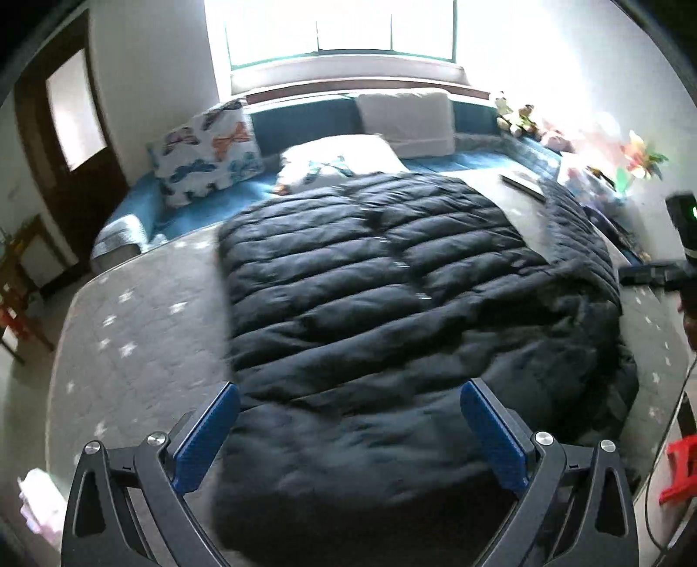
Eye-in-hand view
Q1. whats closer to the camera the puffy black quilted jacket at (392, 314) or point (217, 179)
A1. The puffy black quilted jacket at (392, 314)

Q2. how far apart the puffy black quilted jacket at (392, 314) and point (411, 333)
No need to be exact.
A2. 3cm

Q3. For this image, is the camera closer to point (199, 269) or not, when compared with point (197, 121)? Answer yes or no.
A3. Yes

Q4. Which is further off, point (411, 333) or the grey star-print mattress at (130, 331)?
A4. The grey star-print mattress at (130, 331)

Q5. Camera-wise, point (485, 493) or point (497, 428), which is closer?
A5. Point (497, 428)

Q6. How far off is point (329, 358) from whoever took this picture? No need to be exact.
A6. 21cm

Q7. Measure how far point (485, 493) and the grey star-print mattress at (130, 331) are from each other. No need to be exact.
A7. 45cm

